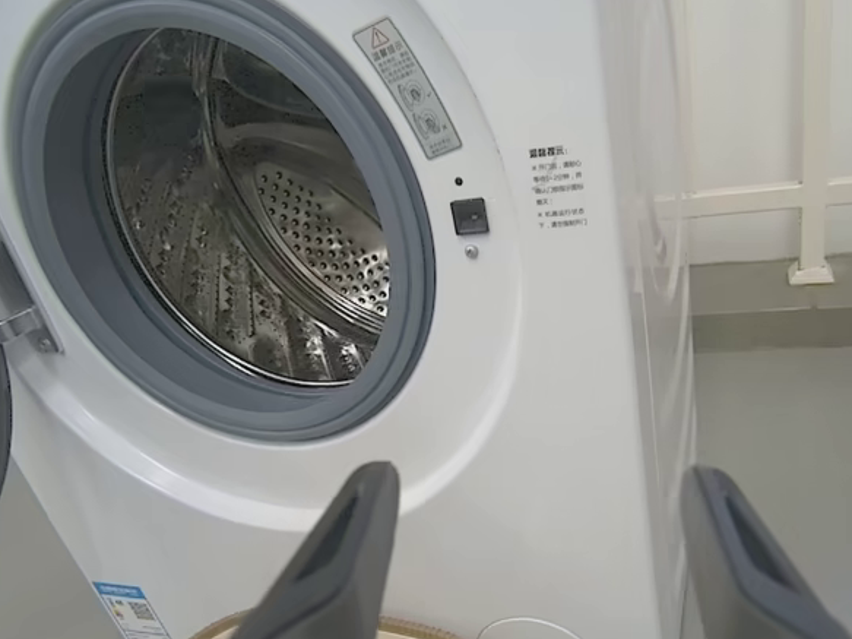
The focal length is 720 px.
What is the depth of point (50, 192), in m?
0.521
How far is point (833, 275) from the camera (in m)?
1.228
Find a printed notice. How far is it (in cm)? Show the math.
Position in the image: (379, 41)
Edge pixels: (371, 25), (448, 151)
Size in pixels = √((448 − 371)² + (151 − 25)²) = 148 px
Real size ≈ 8.0 cm
Depth = focal length × real size / size in pixels = 720 × 8.0 / 148 = 38.9 cm
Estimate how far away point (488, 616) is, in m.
0.590
